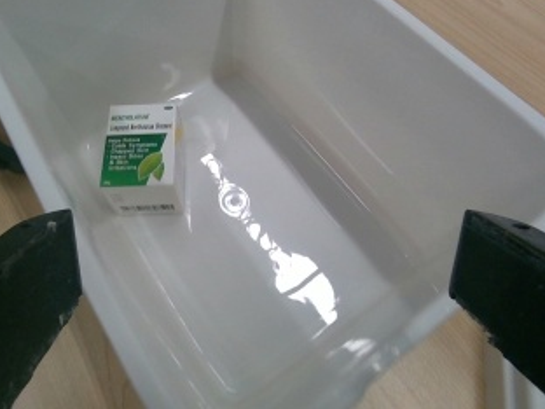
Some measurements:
Give your best guess for how wide the box at (142, 182) is. Roughly is fine.
Around 48 mm.
What is the depth value of the box at (142, 182)? Roughly is fine.
Around 234 mm.
Give an estimate of the overall length of the box at (142, 182). Roughly is fine.
Around 72 mm.
